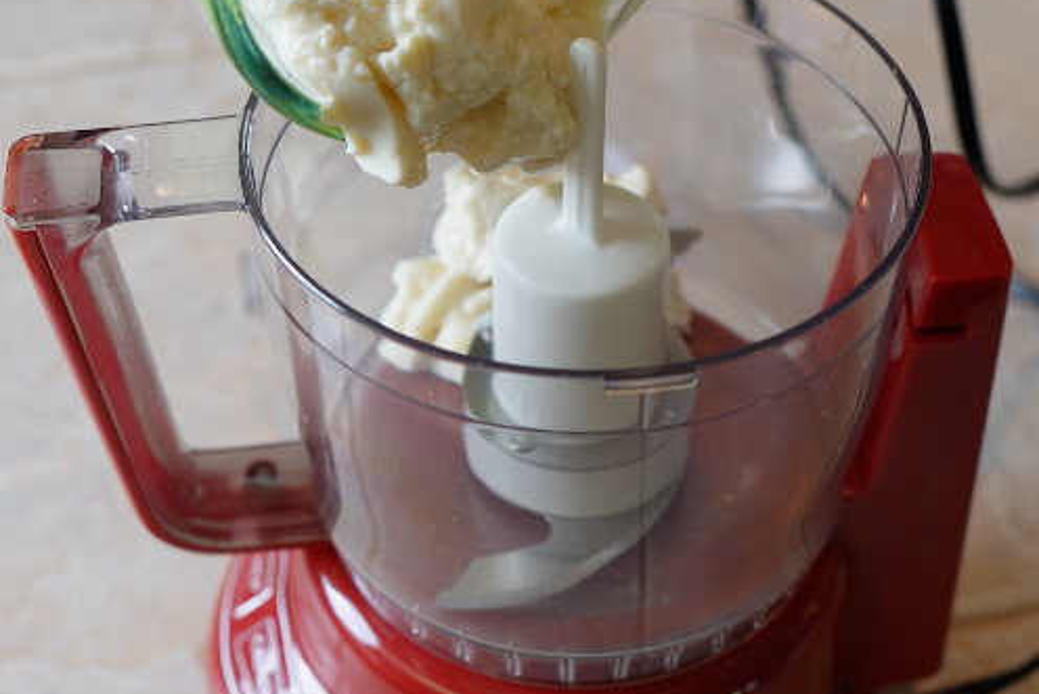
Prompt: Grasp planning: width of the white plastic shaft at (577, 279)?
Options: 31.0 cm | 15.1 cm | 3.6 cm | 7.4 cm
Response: 3.6 cm

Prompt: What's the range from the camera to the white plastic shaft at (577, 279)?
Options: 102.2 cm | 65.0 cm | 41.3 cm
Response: 41.3 cm

